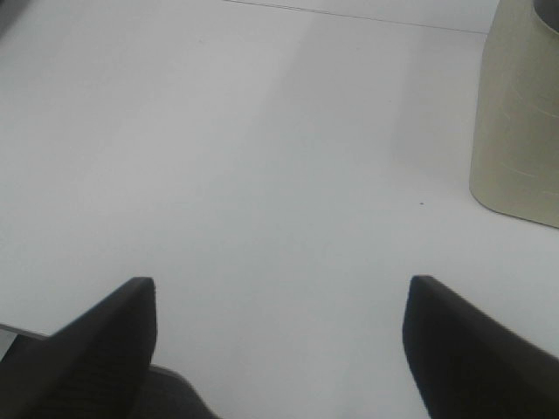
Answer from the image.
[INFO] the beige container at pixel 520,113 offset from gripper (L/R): Right: 8.1 in
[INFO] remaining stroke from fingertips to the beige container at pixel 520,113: 10.3 in
